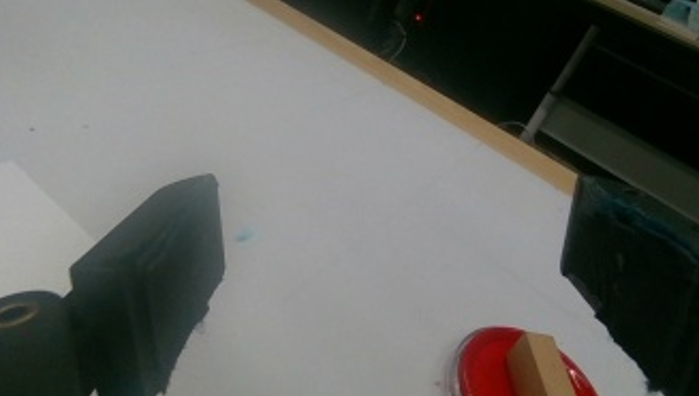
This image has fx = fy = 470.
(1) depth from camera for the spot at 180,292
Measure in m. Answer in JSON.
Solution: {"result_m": 0.077}
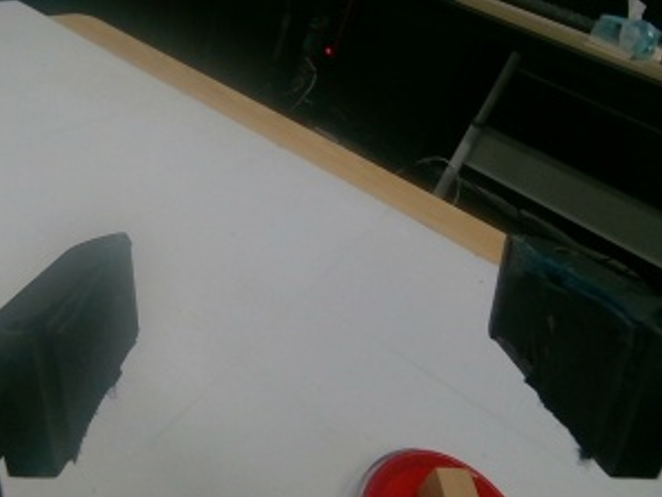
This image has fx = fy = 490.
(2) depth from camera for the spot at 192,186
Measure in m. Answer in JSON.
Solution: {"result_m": 0.360}
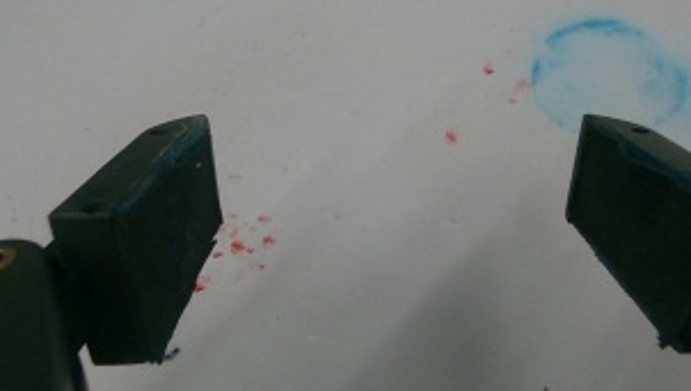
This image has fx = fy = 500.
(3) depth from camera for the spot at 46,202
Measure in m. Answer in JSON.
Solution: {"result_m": 0.196}
